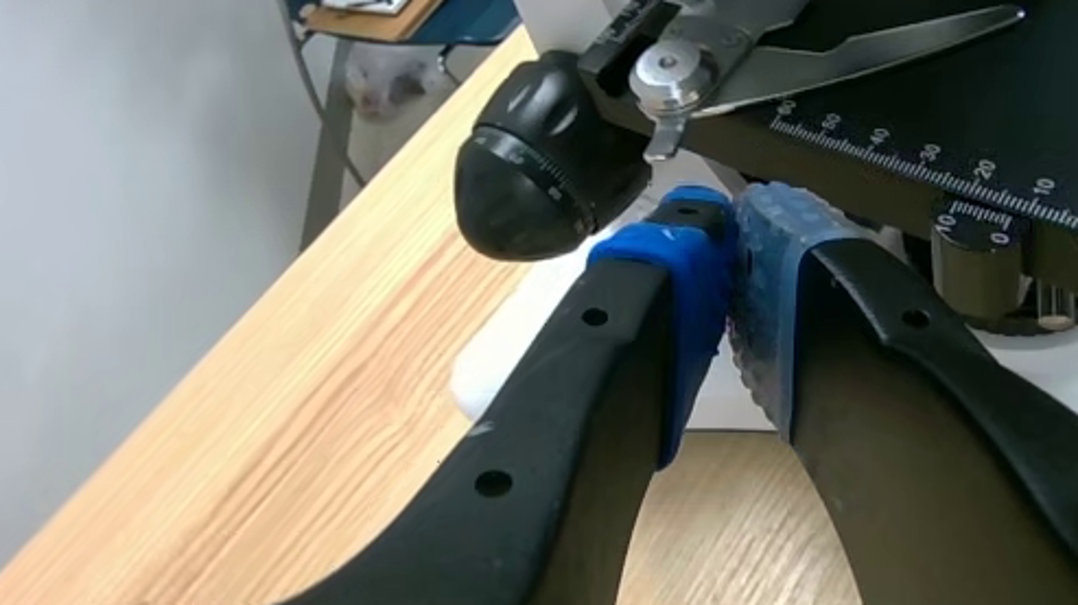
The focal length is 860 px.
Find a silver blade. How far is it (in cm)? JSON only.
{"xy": [772, 75], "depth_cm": 17.0}
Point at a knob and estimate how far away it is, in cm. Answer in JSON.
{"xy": [545, 169], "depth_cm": 24.4}
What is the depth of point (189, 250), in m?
1.24
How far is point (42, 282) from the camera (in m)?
1.07
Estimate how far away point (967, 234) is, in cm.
14.1
